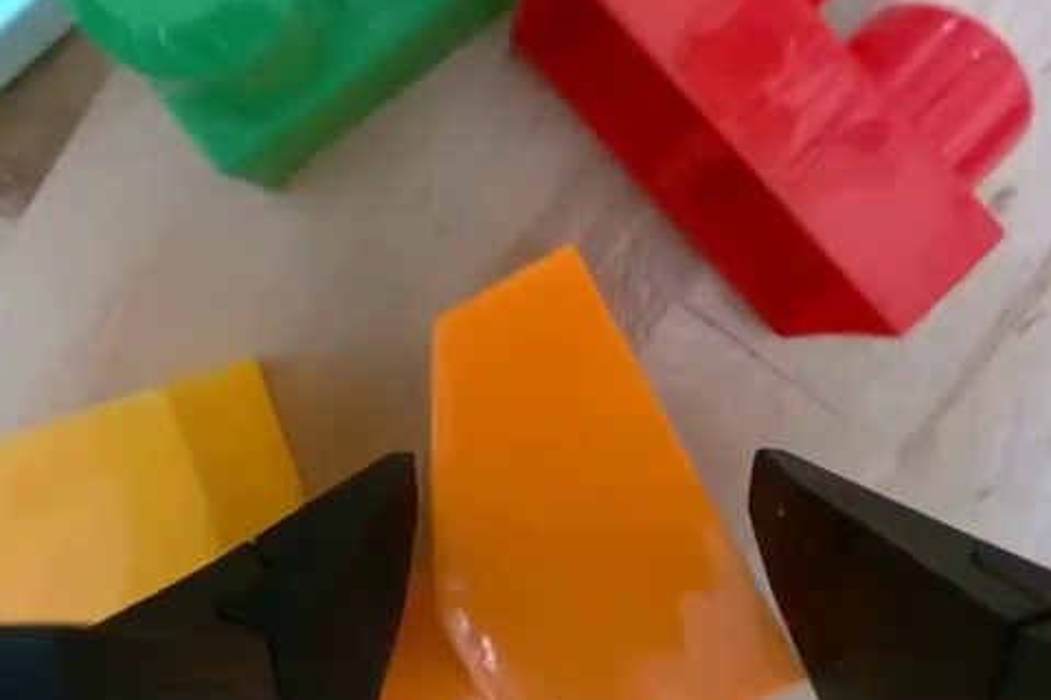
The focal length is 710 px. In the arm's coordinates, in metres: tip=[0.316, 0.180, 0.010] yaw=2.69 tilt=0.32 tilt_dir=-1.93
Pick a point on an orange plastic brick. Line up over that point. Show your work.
Orange plastic brick: pixel (562, 505)
Where the gripper would land: (580, 480)
Offset right in the image ≈ -0.004 m
Offset up in the image ≈ 0.003 m
Image right, in the arm's axes = (cos(yaw), sin(yaw)) = (cos(2.69), sin(2.69)) = (-0.900, 0.436)
Image up, in the arm's axes = (-sin(yaw), cos(yaw)) = (-0.436, -0.900)
Move = offset right × image right + offset up × image up = -0.004 × (-0.900, 0.436) + 0.003 × (-0.436, -0.900) = (0.002, -0.004) m
Target = tip + move = (0.316, 0.180) + (0.002, -0.004) = (0.318, 0.176) m
Distance to move = √(0.002² + (-0.004)²) = 0.004 m
Already lined up (within 0.02 m)? 0.004 < 0.02, so yes
